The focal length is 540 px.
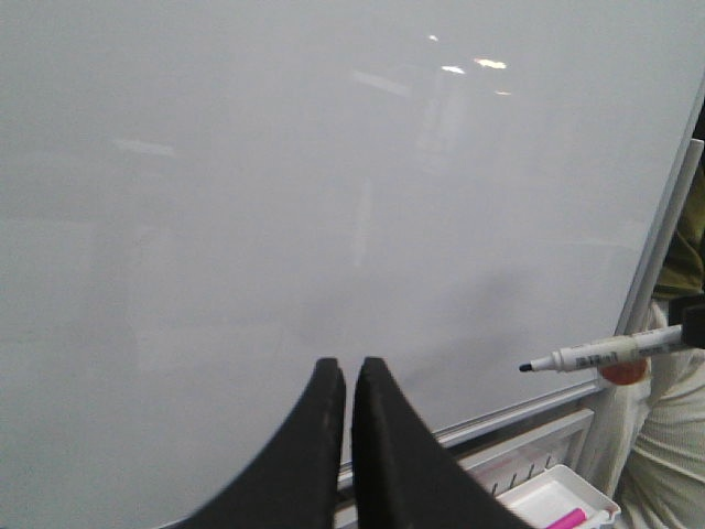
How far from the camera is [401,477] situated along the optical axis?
2.84 inches

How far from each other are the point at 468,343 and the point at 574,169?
181 mm

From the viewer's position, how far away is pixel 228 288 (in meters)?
0.29

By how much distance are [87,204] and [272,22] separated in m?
0.12

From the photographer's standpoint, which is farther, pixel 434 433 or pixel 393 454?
pixel 434 433

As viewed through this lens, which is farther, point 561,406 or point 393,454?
point 561,406

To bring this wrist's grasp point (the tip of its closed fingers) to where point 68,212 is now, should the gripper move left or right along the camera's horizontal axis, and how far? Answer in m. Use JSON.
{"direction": "left", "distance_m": 0.117}

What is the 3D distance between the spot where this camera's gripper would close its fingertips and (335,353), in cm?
24.6

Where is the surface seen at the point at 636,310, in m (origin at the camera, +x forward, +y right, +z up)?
(0.675, 0.348, -0.083)

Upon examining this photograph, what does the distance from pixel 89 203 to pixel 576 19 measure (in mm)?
370

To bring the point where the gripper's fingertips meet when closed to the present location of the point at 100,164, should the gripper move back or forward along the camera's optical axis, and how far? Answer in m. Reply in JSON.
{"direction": "forward", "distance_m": 0.113}

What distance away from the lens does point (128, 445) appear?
0.919 ft

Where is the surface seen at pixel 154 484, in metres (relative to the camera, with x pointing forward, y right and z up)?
(0.298, -0.108, -0.132)

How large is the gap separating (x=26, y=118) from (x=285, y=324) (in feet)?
0.56

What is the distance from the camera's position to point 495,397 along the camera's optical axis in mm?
528

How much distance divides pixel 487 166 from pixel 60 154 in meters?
0.28

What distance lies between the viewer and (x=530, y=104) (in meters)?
0.41

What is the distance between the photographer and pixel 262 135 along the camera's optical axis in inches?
10.74

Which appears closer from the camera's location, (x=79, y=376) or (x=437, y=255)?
(x=79, y=376)

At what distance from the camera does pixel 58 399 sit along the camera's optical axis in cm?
24.9

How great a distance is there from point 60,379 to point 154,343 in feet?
0.14

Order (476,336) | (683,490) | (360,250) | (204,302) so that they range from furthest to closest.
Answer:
(683,490) > (476,336) > (360,250) > (204,302)

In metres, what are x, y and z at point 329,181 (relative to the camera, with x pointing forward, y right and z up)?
(0.309, -0.013, 0.035)

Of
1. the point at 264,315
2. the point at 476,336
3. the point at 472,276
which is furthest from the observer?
the point at 476,336

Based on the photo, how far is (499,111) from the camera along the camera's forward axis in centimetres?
38.9

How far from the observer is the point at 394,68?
1.033ft

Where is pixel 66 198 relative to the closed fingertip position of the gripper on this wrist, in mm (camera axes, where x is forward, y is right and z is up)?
(109, -117, 51)
